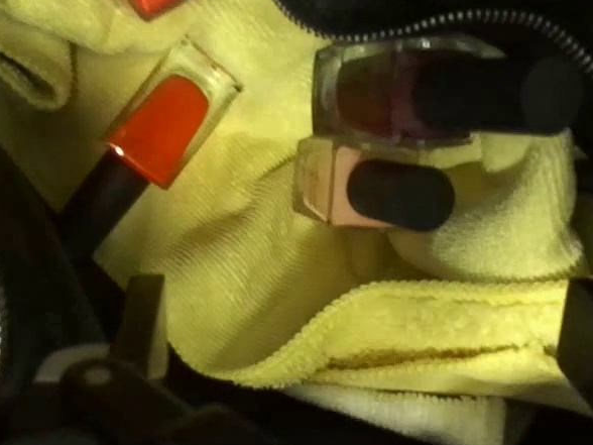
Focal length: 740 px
proximity winner the yellow cloth located at <248, 234> vs the peach nail polish located at <369, 186>: The peach nail polish.
range to the surface at <380, 22>: 19 centimetres.
the surface at <14, 431> compared to the surface at <115, 15>, nearer: The surface at <14, 431>.
depth at the surface at <27, 29>: 22 centimetres.
the peach nail polish located at <369, 186> / the yellow cloth located at <248, 234> distance: 6 centimetres.
